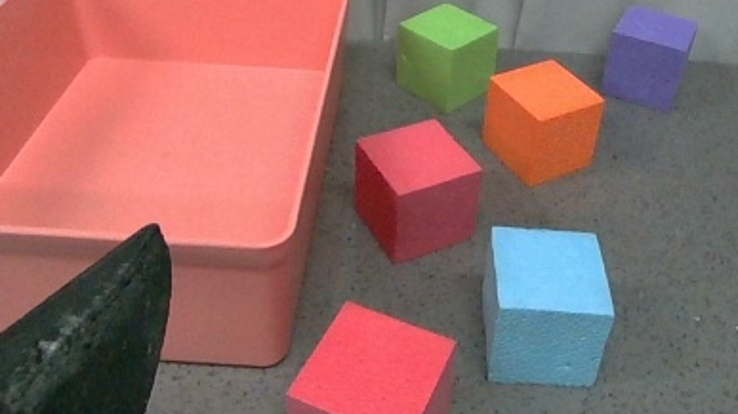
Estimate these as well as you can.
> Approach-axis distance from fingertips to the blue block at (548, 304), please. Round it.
21 centimetres.
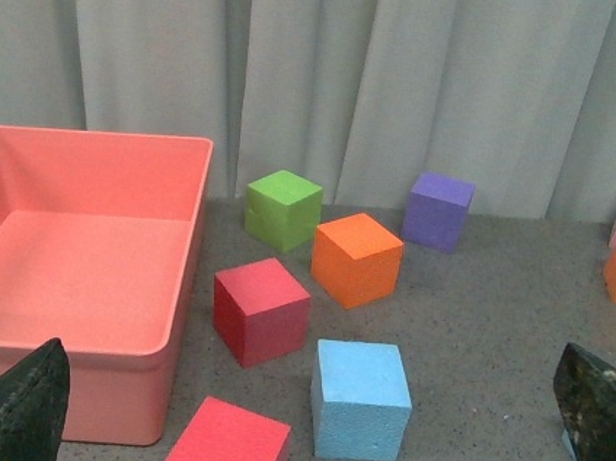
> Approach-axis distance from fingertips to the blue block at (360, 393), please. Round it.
21 centimetres.
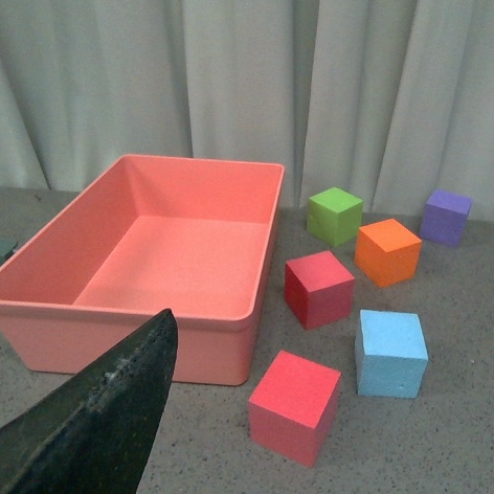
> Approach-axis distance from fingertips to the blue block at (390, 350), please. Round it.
21 centimetres.
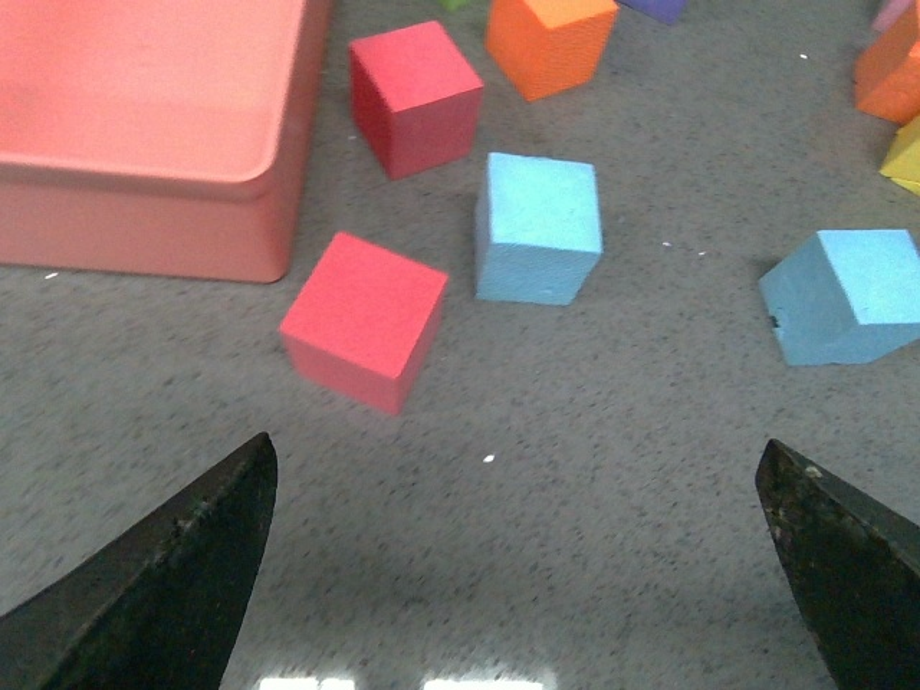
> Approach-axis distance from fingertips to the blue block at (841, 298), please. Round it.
21 centimetres.
